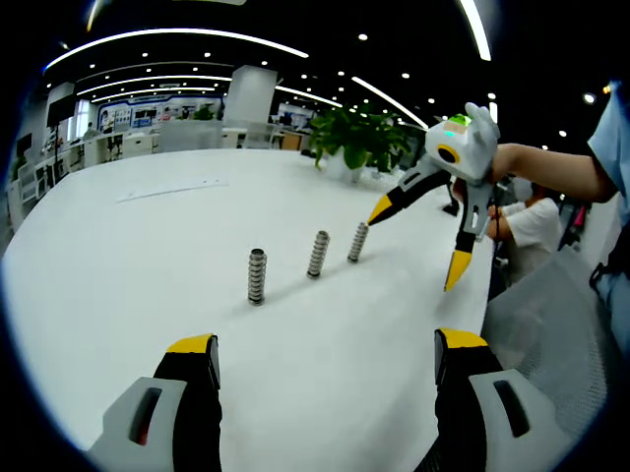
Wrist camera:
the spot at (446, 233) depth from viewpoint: 52.2 centimeters
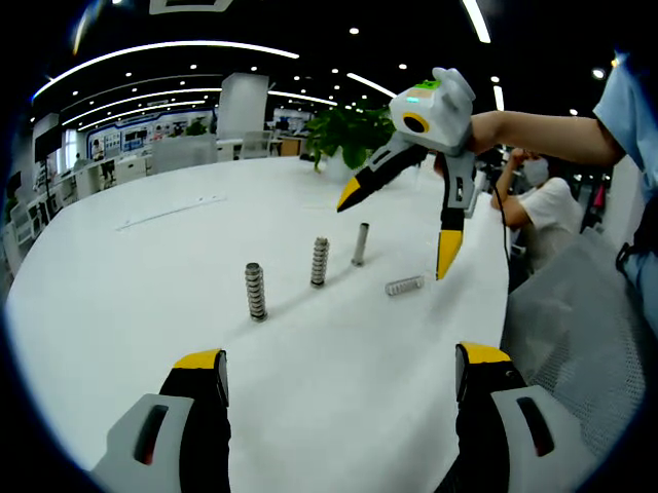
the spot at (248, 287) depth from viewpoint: 17.2 centimeters
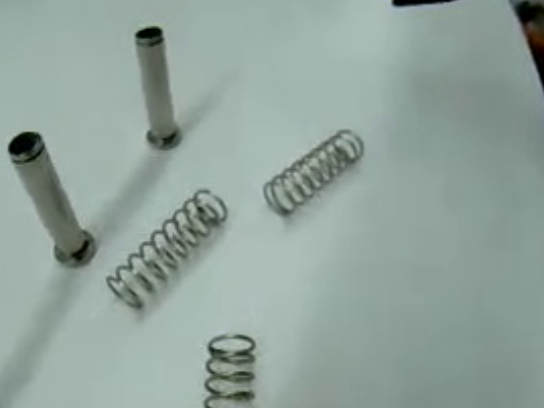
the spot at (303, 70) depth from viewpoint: 25.6 centimeters
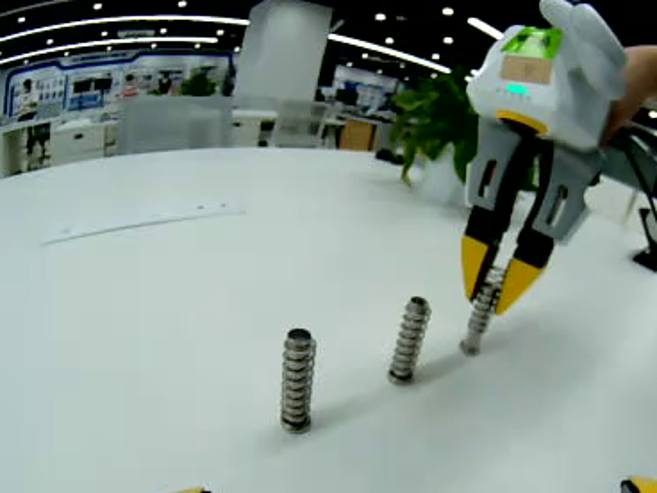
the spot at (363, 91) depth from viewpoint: 603.9 centimeters
